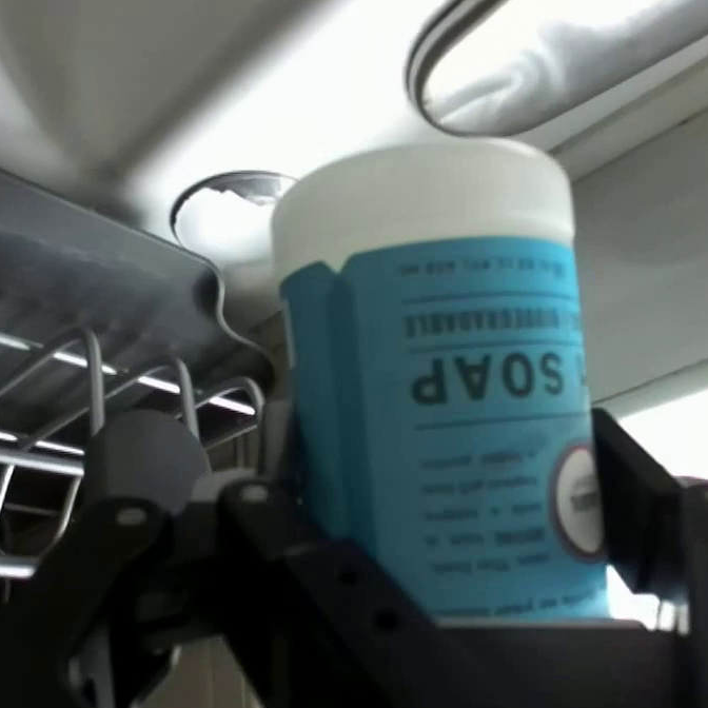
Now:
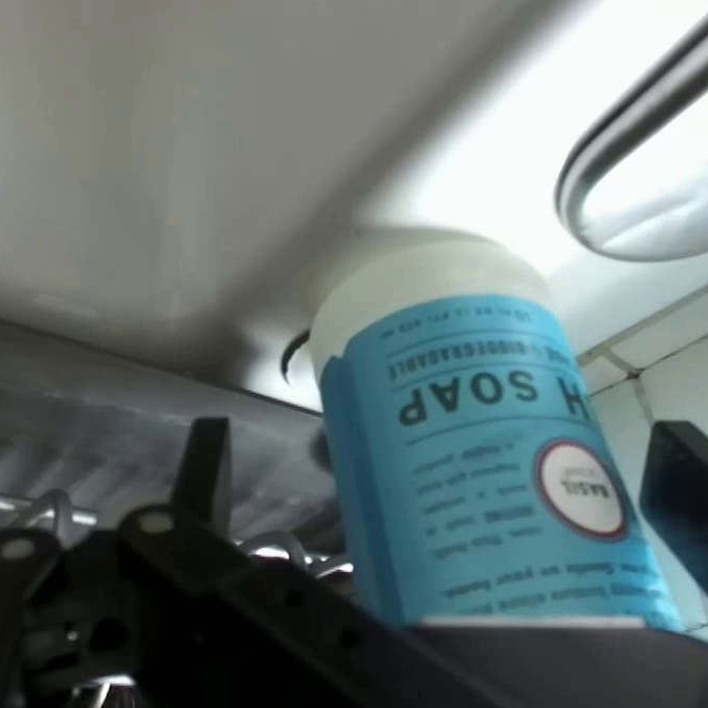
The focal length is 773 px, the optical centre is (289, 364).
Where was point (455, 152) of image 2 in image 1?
[328, 23]
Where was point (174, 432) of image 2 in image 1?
[74, 268]
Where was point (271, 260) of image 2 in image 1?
[169, 110]
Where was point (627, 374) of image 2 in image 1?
hidden
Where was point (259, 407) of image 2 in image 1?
[151, 245]
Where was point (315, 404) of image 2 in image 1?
[203, 249]
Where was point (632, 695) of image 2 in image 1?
on the gripper
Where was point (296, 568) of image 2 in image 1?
on the gripper
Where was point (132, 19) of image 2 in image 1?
out of view
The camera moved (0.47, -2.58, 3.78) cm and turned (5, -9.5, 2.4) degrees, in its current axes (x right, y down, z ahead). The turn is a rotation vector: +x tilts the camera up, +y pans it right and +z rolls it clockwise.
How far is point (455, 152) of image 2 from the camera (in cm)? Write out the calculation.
Match in image 1: (328, 23)
Lens distortion: small
Without the rotation = (328, 23) rotated by (-5, 9.5, -2.4) degrees = (442, 91)
Disparity in y = 91 - 152 = -61 px
Pixels from centre = 91 - 364 = -273 px
Depth = (focal length · move down - pixels from centre · move ahead) / disparity = (773 · (-2.58) - (-273) · 3.78) / (-61) = (-1994.34 - (-1031.94)) / (-61) = -962.4 / (-61) = 15.8 cm
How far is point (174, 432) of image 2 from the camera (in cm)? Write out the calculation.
Match in image 1: (74, 268)
Lens distortion: small
Without the rotation = (74, 268) rotated by (-5, 9.5, -2.4) degrees = (206, 344)
Disparity in y = 344 - 432 = -88 px
Pixels from centre = 344 - 364 = -20 px
Depth = (focal length · move down - pixels from centre · move ahead) / disparity = (773 · (-2.58) - (-20) · 3.78) / (-88) = (-1994.34 - (-75.6)) / (-88) = -1918.74 / (-88) = 21.8 cm
